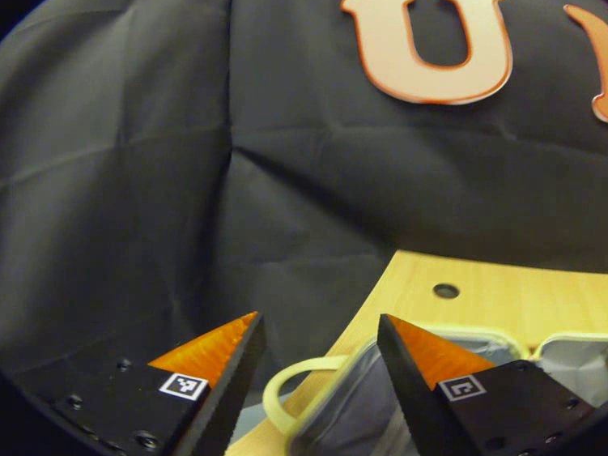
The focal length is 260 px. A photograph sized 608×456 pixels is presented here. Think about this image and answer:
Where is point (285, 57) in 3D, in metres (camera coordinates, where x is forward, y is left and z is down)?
(0.483, 0.052, -0.451)

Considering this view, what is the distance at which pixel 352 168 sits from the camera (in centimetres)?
54.3

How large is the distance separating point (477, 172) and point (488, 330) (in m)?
0.331

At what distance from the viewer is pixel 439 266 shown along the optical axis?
1.771ft

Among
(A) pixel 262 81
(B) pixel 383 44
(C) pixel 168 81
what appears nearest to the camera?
(B) pixel 383 44

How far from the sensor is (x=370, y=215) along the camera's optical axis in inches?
23.42

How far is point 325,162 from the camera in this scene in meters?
0.563

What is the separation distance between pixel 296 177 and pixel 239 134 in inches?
8.21

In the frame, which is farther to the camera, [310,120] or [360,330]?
[310,120]

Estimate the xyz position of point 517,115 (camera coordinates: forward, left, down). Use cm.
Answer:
(30.1, -37.8, -22.4)

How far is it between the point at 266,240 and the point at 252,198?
12.6cm

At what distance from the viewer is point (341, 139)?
522 millimetres

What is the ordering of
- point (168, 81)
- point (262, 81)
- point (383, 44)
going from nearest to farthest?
point (383, 44) → point (168, 81) → point (262, 81)

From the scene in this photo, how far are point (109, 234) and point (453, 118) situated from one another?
0.702 metres

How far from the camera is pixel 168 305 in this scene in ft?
1.693

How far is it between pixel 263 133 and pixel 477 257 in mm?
629

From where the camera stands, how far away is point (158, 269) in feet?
1.626

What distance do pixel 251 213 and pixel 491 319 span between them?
592 mm

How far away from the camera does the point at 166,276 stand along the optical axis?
51.1cm

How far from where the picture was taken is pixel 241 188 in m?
0.627

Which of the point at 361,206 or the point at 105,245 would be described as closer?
the point at 105,245

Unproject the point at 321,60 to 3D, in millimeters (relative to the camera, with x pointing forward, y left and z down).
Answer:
(449, -32, -409)

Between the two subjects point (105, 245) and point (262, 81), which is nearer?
point (105, 245)
